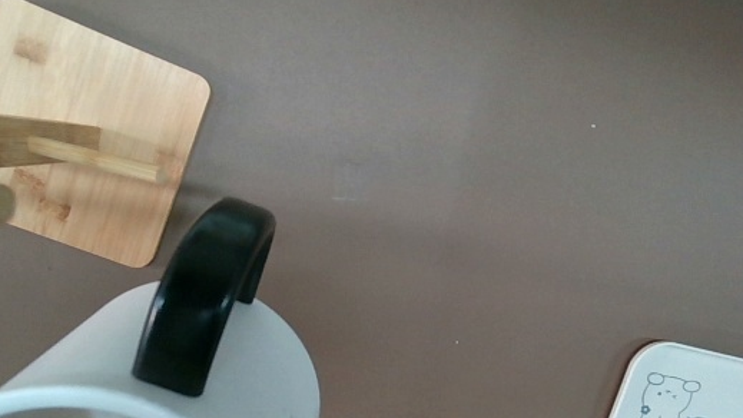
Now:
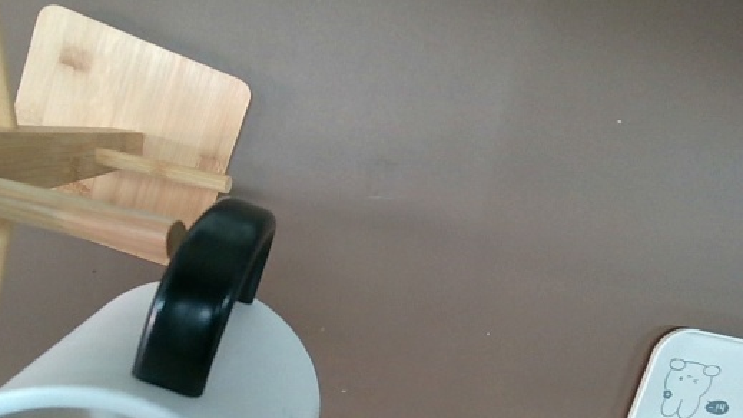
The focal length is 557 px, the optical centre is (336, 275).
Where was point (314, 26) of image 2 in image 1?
[276, 22]
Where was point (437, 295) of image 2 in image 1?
[403, 301]
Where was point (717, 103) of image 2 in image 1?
[695, 109]
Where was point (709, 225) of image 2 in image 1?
[687, 235]
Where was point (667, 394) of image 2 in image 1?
[645, 409]
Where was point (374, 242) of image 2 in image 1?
[338, 245]
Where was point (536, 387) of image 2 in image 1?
[507, 398]
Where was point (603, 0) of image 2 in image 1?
[575, 1]
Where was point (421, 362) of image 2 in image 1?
[387, 370]
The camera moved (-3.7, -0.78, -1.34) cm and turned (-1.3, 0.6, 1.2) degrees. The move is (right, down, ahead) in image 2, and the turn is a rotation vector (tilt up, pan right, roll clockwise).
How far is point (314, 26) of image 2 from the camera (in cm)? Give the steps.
Match in image 1: (276, 22)
Lens distortion: small
Corrected for the turn = (276, 22) rotated by (1.3, -0.6, -1.2) degrees = (264, 8)
Shift in x = 264 - 314 = -50 px
Pixels from centre = 264 - 336 = -72 px
Depth = (focal length * move right - pixels from centre * move ahead) / shift = (557 * (-3.7) - (-72) * (-1.34)) / (-50) = (-2060.9 - 96.48) / (-50) = -2157.38 / (-50) = 43.1 cm
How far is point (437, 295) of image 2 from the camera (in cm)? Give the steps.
Match in image 1: (403, 301)
Lens distortion: small
Corrected for the turn = (403, 301) rotated by (1.3, -0.6, -1.2) degrees = (397, 287)
Shift in x = 397 - 437 = -40 px
Pixels from centre = 397 - 336 = 61 px
Depth = (focal length * move right - pixels from centre * move ahead) / shift = (557 * (-3.7) - 61 * (-1.34)) / (-40) = (-2060.9 - (-81.74)) / (-40) = -1979.16 / (-40) = 49.5 cm
